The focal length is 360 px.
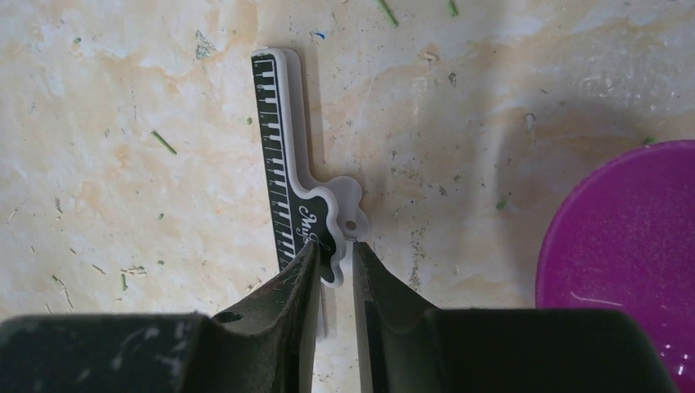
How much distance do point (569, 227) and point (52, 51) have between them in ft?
0.842

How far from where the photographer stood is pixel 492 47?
0.388ft

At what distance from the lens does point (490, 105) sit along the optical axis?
124 mm

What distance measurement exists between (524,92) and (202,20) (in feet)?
0.441

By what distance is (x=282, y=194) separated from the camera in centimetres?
15.5

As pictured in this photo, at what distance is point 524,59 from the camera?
0.380 feet

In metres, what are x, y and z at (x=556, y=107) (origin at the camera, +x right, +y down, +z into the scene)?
(0.069, -0.030, 0.117)

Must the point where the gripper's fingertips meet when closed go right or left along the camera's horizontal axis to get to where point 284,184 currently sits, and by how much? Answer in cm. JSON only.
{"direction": "left", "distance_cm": 2.3}

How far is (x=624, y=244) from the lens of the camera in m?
0.089

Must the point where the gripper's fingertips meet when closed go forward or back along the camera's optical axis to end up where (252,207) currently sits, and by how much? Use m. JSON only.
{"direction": "forward", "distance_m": 0.031}

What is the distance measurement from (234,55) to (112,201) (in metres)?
0.134

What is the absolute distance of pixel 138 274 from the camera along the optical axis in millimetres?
236

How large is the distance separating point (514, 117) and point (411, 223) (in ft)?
0.187

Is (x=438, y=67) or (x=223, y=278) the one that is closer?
(x=438, y=67)

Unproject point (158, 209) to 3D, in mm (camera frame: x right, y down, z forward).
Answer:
(-111, 6, 206)

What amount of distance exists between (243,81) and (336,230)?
79mm

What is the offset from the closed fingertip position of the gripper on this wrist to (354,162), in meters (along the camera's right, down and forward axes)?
(0.007, -0.036, 0.002)

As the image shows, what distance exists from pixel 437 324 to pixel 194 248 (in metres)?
0.199

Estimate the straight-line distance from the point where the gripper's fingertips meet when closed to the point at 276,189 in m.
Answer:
0.037

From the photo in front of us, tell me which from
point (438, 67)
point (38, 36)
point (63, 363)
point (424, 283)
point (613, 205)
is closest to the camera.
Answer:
point (63, 363)

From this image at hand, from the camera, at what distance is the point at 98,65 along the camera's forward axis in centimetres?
18.4

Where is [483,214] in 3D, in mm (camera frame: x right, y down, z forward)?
(53, 6, 138)

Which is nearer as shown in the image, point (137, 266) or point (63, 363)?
point (63, 363)

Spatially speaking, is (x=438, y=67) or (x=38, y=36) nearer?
(x=438, y=67)

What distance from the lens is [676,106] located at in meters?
0.106

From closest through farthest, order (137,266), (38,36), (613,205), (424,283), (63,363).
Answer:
(63,363) < (613,205) < (424,283) < (38,36) < (137,266)

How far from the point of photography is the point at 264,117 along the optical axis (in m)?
0.149
